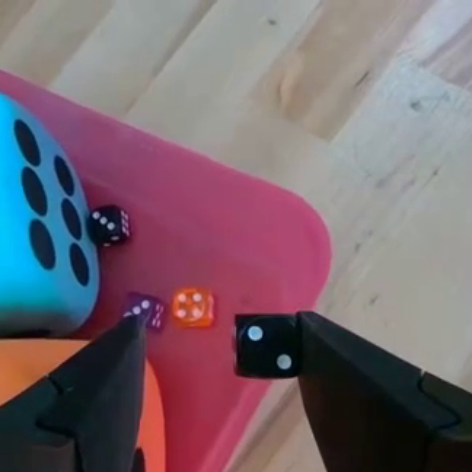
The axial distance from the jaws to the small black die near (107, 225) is 9.5 centimetres.
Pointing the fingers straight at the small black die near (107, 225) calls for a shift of 4.2 centimetres left and 0.0 centimetres up.
